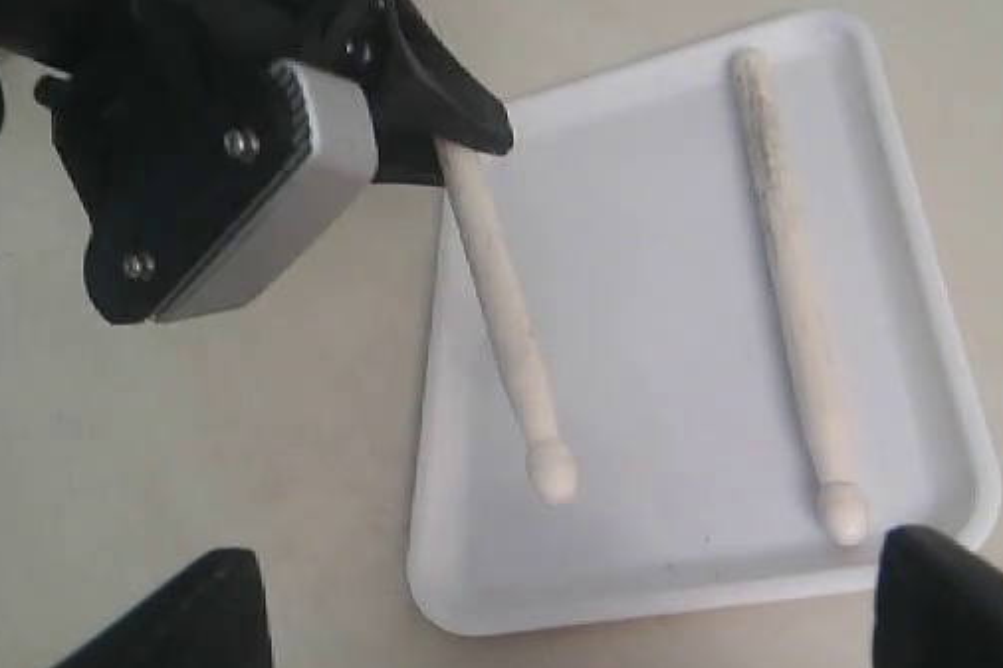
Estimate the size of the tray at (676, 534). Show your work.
Physical size ≈ 20.2 cm
Edges: (422, 420), (940, 269)
Size in pixels = √((940 - 422)² + (420 - 269)²) = 540 px
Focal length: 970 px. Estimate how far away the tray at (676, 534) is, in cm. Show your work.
Distance = focal length × physical size / size in pixels = 970 × 20.2 / 540 = 36.3 cm
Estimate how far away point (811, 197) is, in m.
0.39
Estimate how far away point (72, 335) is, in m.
0.52
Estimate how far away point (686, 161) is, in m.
0.42
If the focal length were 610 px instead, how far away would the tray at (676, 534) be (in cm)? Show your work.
Distance = focal length × physical size / size in pixels = 610 × 20.2 / 540 = 22.8 cm
